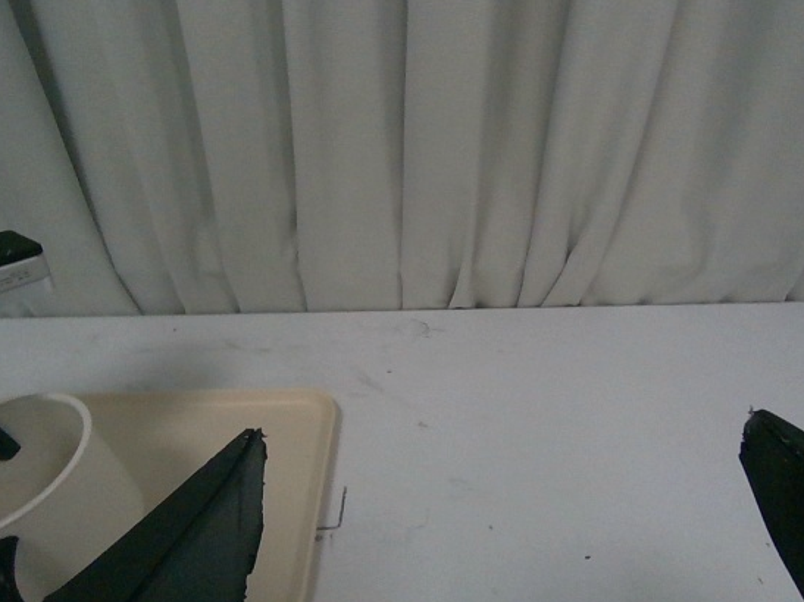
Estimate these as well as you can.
the mug at [65, 495] from gripper fingertips: 267 millimeters.
